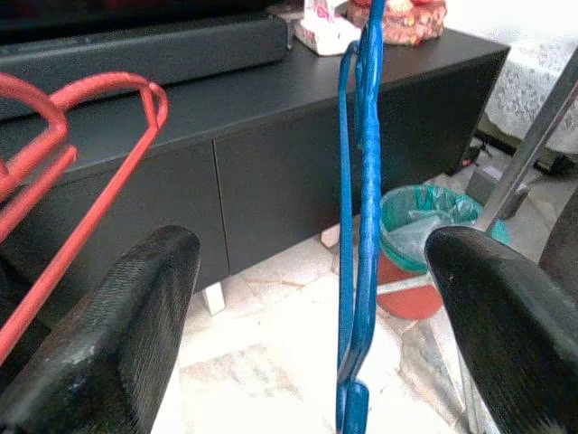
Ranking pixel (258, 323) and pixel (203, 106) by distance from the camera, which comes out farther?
pixel (258, 323)
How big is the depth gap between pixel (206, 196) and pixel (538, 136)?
14.5 cm
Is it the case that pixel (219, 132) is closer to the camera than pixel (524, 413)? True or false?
false
